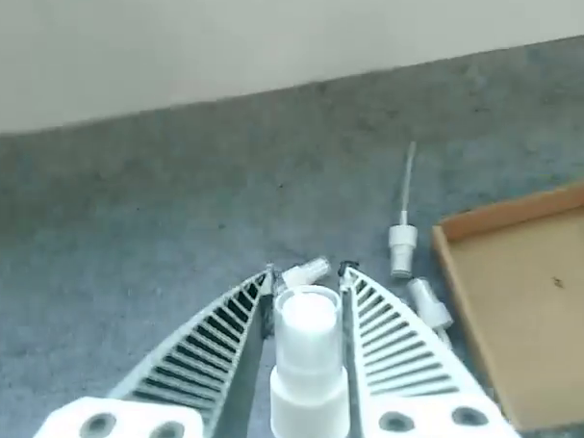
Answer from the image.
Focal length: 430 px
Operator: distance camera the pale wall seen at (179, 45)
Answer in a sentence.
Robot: I'd estimate 16.5 in.
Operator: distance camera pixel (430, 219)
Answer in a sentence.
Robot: I'd estimate 15.0 in.
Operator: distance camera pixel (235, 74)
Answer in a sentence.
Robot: I'd estimate 17.9 in.
